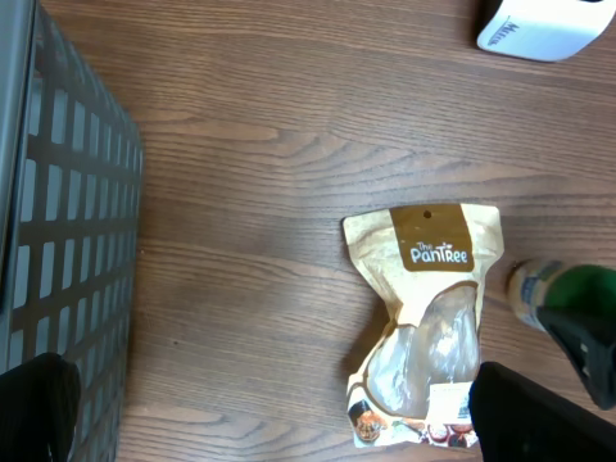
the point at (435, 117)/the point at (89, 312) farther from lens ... the point at (435, 117)
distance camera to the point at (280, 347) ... 16.1 inches
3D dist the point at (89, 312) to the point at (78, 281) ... 1.3 inches
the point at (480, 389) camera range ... 3.8 inches
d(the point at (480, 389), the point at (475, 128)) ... 14.6 inches
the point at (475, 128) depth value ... 16.5 inches
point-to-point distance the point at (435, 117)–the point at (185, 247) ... 10.8 inches
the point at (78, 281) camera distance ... 8.5 inches
